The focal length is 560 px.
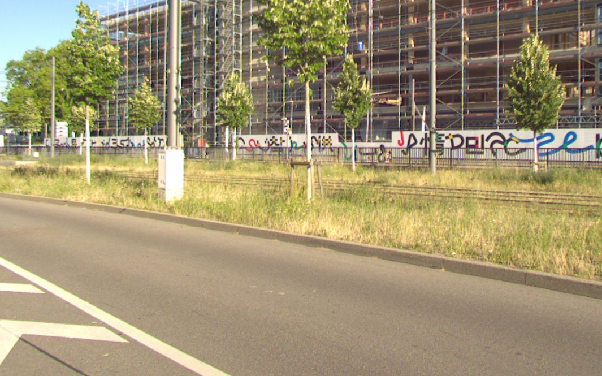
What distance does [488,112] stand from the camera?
151ft

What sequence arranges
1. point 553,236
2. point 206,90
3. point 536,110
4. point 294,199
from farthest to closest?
point 206,90
point 536,110
point 294,199
point 553,236

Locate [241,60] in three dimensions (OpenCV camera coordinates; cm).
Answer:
(-707, -1472, 6613)

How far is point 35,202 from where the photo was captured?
619 inches

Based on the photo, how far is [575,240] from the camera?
820 cm

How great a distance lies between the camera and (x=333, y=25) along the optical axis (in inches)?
476

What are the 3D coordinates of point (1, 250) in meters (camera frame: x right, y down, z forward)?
(-4.32, 0.86, 8.53)

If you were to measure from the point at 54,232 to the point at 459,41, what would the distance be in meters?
49.8

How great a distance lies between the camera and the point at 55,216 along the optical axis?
494 inches

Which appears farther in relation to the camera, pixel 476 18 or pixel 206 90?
pixel 206 90

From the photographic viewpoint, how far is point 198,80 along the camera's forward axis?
71104 mm

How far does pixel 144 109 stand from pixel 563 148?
98.3ft

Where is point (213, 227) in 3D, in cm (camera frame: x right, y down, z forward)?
(-148, 64, 982)

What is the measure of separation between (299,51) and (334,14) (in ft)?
3.60

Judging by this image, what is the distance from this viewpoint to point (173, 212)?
11458 millimetres

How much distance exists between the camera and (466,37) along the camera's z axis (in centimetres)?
4720

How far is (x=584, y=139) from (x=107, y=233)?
1298 inches

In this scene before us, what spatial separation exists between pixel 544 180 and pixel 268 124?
43735 millimetres

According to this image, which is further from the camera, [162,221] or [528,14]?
[528,14]

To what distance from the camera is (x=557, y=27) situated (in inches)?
1855

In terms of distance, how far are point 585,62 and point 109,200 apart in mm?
36767

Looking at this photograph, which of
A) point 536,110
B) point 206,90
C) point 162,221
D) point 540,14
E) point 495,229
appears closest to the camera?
point 495,229

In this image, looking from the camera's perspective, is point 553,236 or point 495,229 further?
point 495,229
